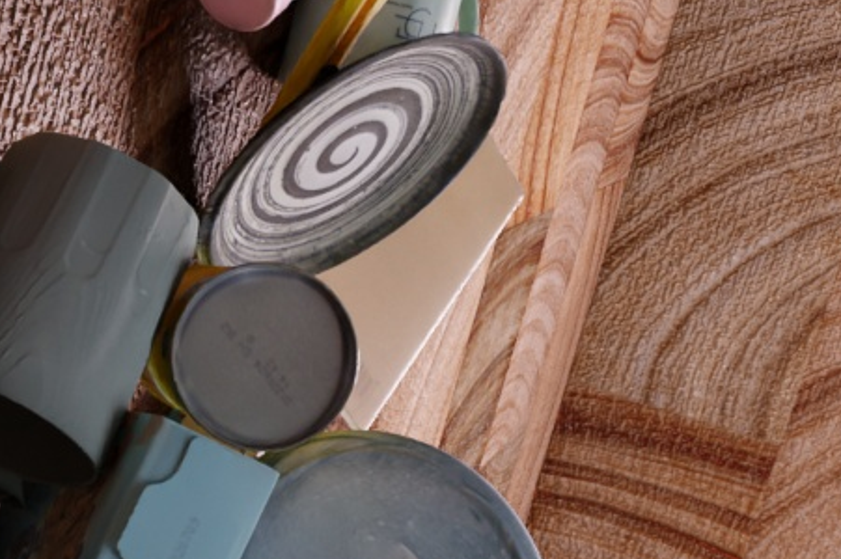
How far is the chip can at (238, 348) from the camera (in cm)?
71.6
